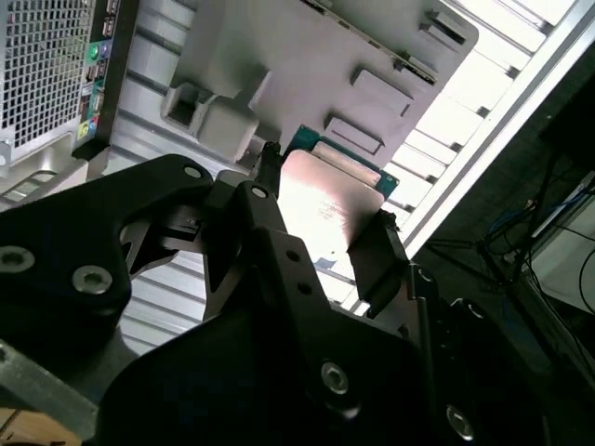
range pixel (299, 295) to pixel (559, 171) (inches):
58.9
pixel (340, 248) depth (inches):
6.2
distance camera to pixel (420, 297) (inches):
4.0
depth reading for pixel (221, 299) (inches):
3.7
farther of pixel (448, 53) and pixel (559, 171):
pixel (559, 171)
